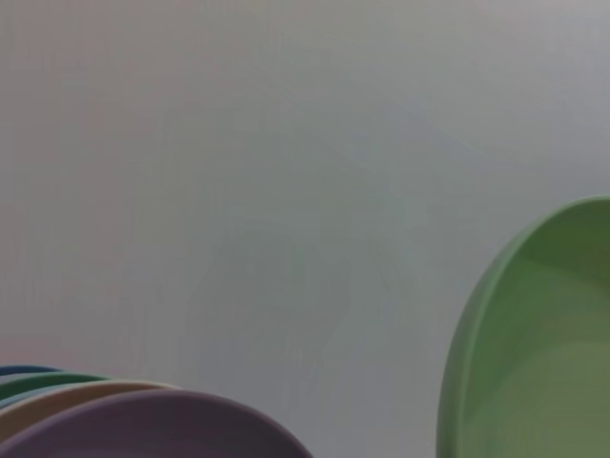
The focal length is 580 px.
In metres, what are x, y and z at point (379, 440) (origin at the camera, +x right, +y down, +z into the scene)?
(0.061, 0.157, 0.440)

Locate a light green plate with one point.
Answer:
(533, 354)

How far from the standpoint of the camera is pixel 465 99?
495mm

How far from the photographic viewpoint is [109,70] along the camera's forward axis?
419 mm

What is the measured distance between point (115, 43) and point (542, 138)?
359 mm

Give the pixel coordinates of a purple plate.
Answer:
(152, 429)

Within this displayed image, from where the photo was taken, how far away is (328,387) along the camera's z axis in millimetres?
434

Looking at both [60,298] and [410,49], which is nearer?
[60,298]

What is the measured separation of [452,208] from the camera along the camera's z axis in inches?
18.90

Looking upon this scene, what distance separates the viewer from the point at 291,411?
1.386 feet

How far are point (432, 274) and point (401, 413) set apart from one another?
111mm

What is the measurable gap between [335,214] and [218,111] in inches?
4.68

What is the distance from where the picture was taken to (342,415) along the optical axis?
1.423ft

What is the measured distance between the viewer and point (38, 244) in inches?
15.51

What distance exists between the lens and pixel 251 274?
1.406 feet

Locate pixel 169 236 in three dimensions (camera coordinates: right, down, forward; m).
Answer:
(-0.093, 0.003, 0.416)

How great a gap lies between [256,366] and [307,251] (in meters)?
0.093
